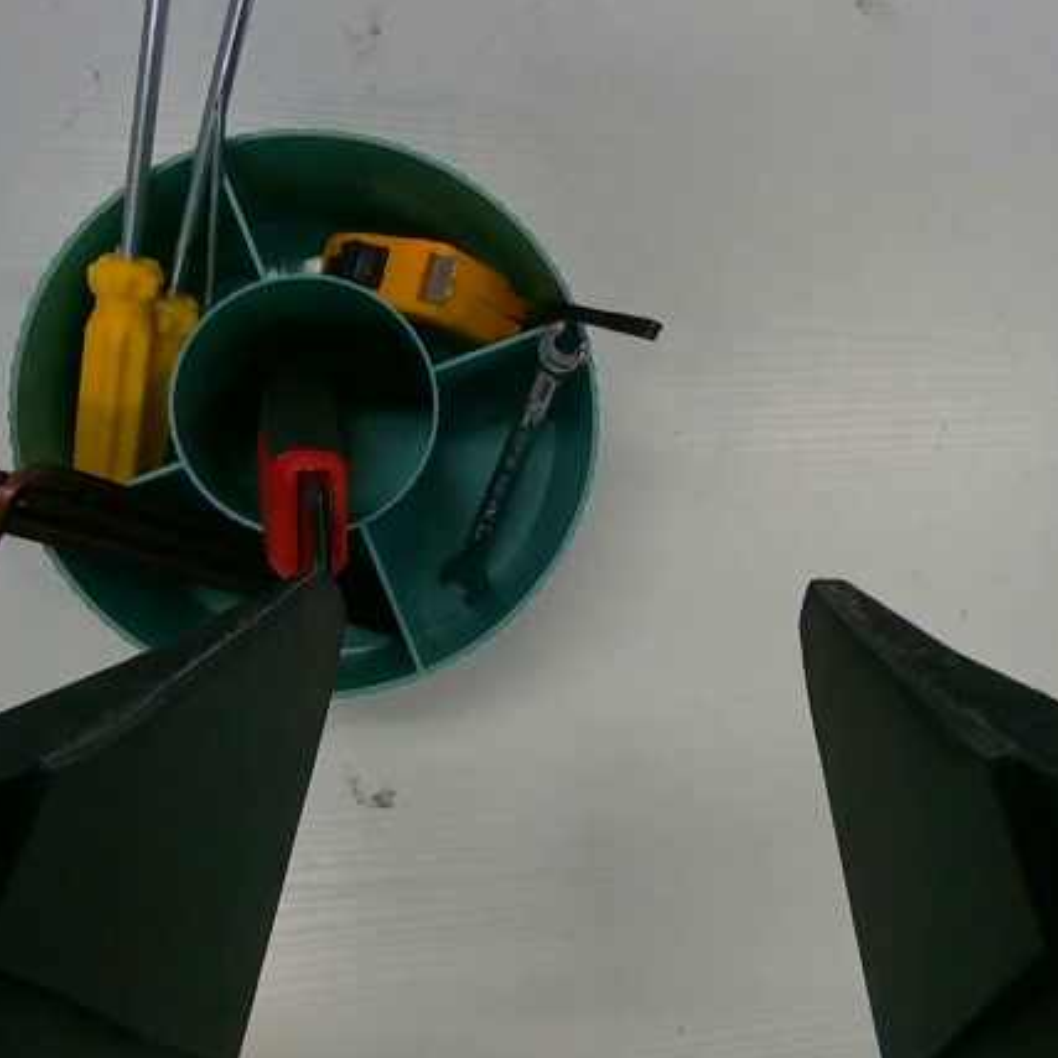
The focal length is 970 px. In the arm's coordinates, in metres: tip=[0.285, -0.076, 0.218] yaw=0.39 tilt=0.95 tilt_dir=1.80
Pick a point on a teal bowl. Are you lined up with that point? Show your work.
Teal bowl: pixel (298, 187)
Spot straight below the gripper: (478, 565)
Error right in the picture ≈ -0.056 m
Error up in the picture ≈ 0.111 m
Picture right, in the arm's axes = (cos(yaw), sin(yaw)) = (cos(0.39), sin(0.39)) = (0.925, 0.380)
Picture up, in the arm's axes = (-sin(yaw), cos(yaw)) = (-0.380, 0.925)
Move = error right × picture right + error up × picture up = -0.056 × (0.925, 0.380) + 0.111 × (-0.380, 0.925) = (-0.094, 0.081) m
Target = tip + move = (0.285, -0.076) + (-0.094, 0.081) = (0.191, 0.005) m
Length of the move = √((-0.094)² + 0.081²) = 0.124 m
Lined up (within 0.02 m)? 0.124 ≥ 0.02, so no
